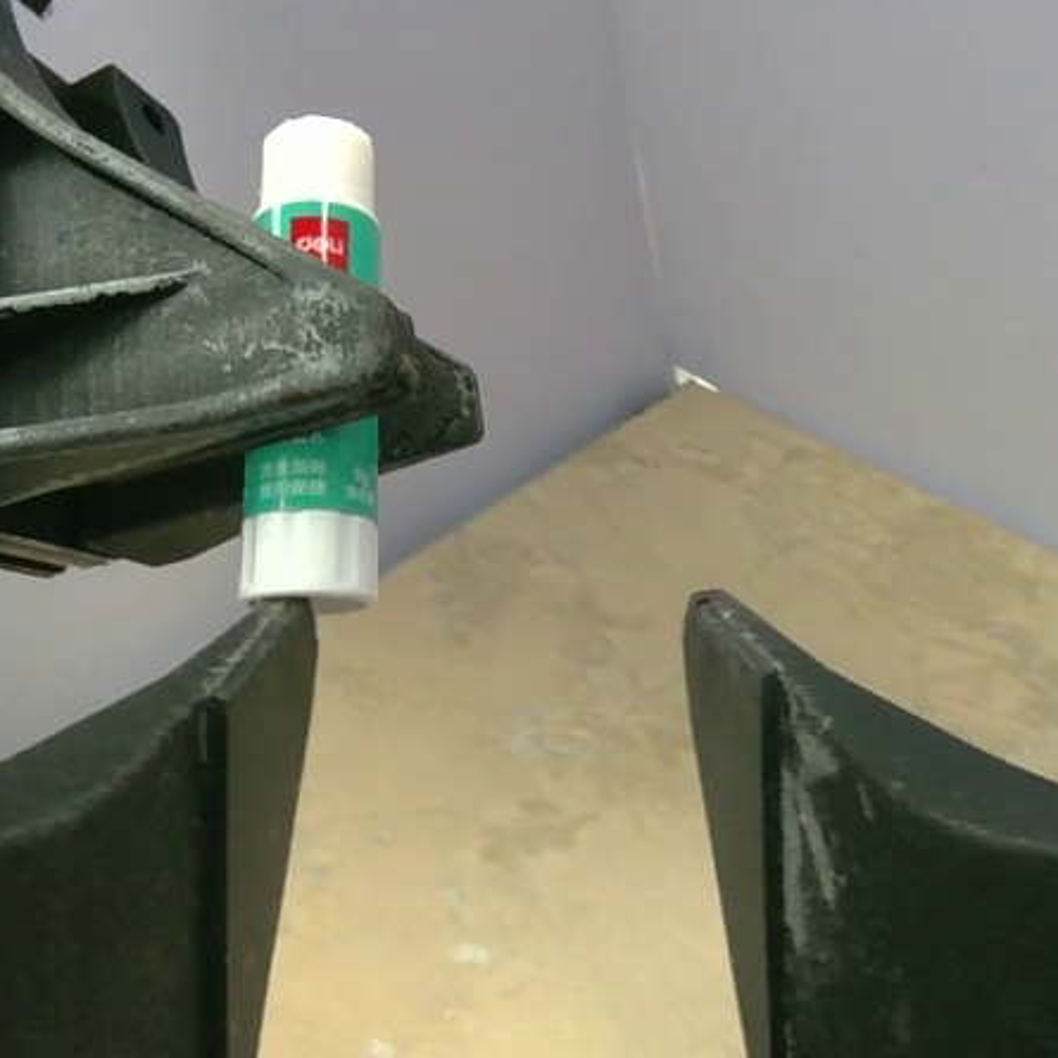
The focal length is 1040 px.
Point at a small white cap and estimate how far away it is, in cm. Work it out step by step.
Location: (312, 148)
Opposite edges: (262, 160), (371, 167)
Size in pixels = √((371 - 262)² + (167 - 160)²) = 109 px
True size ≈ 1.7 cm
Depth = focal length × true size / size in pixels = 1040 × 1.7 / 109 = 16.2 cm
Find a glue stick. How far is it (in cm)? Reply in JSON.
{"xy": [312, 474], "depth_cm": 14.0}
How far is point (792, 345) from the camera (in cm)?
82.0
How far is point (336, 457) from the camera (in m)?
0.14
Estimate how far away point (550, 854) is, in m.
0.60
